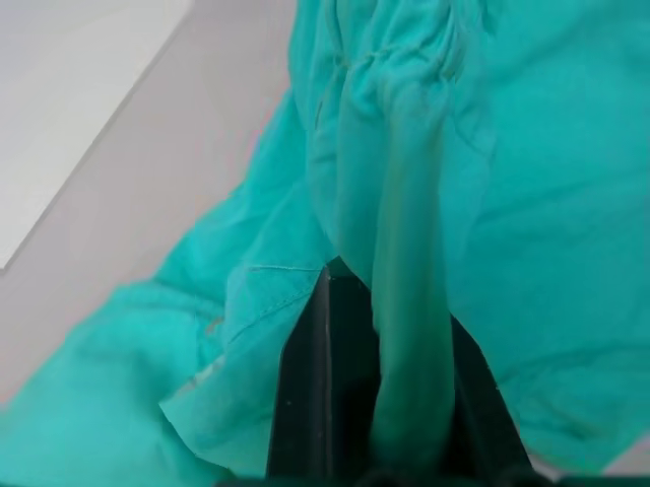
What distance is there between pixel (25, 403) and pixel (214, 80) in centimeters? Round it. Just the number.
23
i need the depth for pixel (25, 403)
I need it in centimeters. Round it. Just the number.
15
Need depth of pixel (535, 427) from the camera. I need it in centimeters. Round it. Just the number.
13
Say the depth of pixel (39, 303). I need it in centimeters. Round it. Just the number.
20
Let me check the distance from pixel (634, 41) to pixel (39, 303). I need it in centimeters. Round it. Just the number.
32
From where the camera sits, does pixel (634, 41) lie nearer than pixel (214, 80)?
yes
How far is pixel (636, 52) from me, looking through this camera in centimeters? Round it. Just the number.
18
